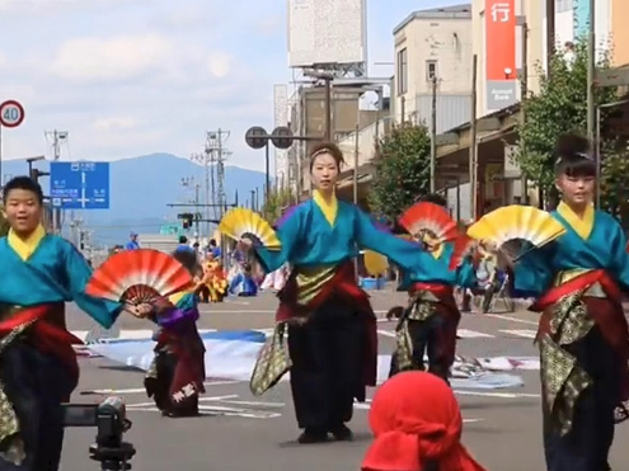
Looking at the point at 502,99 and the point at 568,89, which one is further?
the point at 502,99

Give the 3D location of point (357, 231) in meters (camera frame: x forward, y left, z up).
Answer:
(11.75, -0.29, 0.03)

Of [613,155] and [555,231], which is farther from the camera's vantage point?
[613,155]

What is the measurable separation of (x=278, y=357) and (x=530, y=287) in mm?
3160

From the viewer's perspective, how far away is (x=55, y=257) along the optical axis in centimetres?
889

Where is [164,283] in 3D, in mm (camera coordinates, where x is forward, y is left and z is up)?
(9176, 783, -252)

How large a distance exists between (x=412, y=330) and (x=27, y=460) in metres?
5.38

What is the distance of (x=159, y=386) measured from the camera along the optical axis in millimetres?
14309

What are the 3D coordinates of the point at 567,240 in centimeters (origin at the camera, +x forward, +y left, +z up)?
(913, -131, -3)

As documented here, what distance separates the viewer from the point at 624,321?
9.29 metres

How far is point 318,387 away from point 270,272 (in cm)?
86

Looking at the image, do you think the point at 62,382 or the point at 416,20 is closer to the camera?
the point at 62,382

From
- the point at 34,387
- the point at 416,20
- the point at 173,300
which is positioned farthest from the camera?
the point at 416,20

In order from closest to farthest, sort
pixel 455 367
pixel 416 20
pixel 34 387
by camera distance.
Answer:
pixel 34 387
pixel 455 367
pixel 416 20

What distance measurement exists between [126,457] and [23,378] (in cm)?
352

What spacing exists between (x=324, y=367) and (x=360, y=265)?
212 centimetres

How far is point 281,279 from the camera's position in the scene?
1326 centimetres

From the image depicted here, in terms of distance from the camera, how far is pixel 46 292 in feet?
29.1

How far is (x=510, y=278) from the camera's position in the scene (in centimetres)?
957

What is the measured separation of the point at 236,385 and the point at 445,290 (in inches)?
156

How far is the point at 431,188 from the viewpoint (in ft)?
169

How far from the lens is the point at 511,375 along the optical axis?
17692mm

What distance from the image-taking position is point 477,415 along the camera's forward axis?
1406 cm
